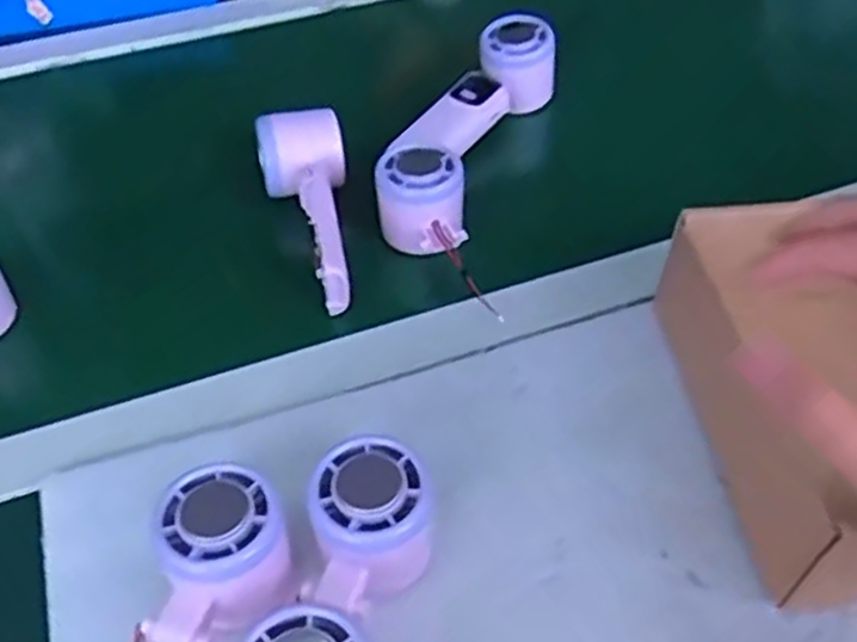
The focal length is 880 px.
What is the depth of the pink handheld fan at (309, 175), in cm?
57.1
